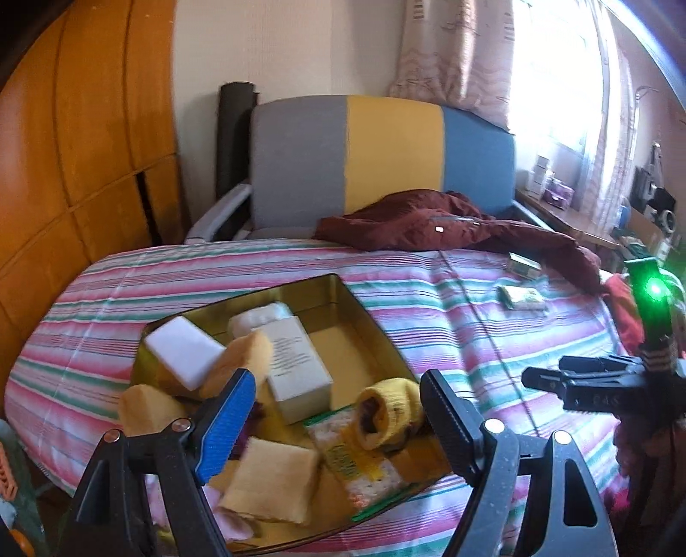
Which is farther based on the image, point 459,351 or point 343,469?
point 459,351

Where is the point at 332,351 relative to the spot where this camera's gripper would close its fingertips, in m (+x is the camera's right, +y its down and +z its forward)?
(-0.006, 0.029, 0.185)

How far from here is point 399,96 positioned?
896mm

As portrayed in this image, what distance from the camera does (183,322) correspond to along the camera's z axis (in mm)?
269

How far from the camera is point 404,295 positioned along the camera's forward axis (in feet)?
1.30

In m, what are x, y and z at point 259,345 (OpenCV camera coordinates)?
(-0.063, 0.038, 0.207)

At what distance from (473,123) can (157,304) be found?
48.10 inches

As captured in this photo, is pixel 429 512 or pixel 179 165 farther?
pixel 179 165

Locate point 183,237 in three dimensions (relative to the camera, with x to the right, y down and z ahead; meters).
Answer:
(-0.826, -0.330, 1.220)

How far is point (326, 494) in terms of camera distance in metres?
0.19

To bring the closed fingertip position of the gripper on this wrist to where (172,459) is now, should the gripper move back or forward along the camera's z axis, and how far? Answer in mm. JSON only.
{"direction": "back", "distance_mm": 74}

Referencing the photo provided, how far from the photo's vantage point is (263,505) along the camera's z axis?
144 millimetres

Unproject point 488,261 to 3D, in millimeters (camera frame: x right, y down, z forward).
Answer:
(325, -81, 498)

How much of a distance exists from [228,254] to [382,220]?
1.012 feet

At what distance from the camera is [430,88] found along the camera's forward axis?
81.3 cm

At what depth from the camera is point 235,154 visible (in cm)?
94.4

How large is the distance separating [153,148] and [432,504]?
1.45 metres

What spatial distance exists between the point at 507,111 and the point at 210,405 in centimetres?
126.9

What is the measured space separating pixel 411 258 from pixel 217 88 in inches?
50.29

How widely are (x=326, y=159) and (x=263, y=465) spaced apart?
98.2cm

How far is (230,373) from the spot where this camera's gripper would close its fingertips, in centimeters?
10.5

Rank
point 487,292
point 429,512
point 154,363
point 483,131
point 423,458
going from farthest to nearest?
point 483,131 > point 487,292 > point 154,363 > point 423,458 > point 429,512

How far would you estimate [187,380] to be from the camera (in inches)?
8.28

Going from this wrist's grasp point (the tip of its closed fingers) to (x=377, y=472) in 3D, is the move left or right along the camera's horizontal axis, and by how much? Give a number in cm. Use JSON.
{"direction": "right", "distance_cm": 3.4}

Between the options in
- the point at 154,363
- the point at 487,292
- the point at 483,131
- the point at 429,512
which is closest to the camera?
the point at 429,512

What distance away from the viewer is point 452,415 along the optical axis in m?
0.08
